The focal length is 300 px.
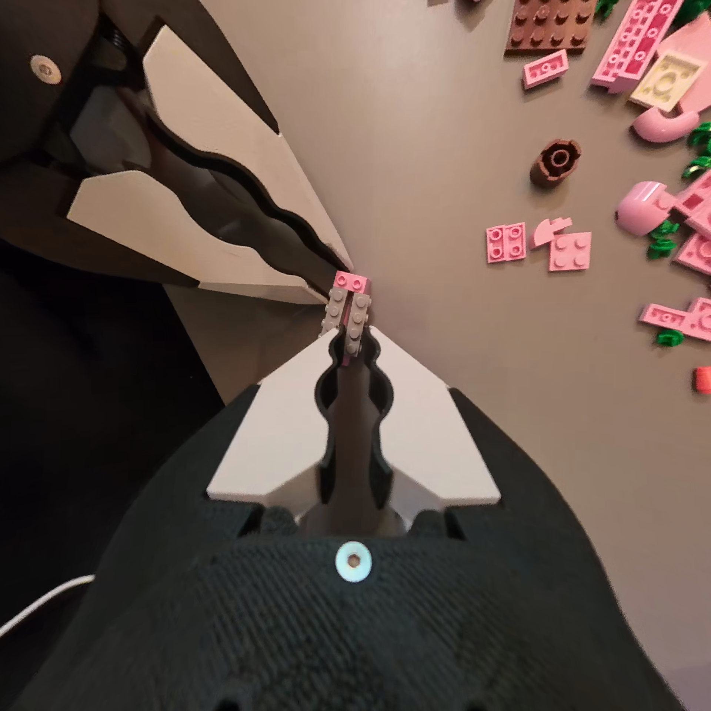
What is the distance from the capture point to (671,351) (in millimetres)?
137

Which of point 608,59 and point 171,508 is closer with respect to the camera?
point 171,508

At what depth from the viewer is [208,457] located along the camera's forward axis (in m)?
0.072

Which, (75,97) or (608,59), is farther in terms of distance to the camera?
(608,59)

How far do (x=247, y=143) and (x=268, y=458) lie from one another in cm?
10.9

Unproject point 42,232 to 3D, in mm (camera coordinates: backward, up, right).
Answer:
(-90, 37, -95)

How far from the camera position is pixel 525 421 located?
15.4 centimetres

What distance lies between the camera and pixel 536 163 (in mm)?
131

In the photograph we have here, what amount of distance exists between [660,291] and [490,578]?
159mm

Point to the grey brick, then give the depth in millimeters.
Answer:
[356,327], 151 millimeters

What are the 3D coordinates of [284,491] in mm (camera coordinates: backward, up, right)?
(-65, -30, -15)

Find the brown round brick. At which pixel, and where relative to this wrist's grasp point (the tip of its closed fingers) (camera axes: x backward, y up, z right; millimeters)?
[556,163], offset (26, 67, 85)

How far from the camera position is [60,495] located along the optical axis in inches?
5.45

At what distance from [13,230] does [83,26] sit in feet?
0.192

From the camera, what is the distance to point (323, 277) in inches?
6.47

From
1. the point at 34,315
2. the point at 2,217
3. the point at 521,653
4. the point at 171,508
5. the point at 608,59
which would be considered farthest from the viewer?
the point at 34,315

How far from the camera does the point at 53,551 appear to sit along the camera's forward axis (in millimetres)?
129

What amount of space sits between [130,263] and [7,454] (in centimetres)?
11.2

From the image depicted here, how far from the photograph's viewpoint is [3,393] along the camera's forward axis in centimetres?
14.0
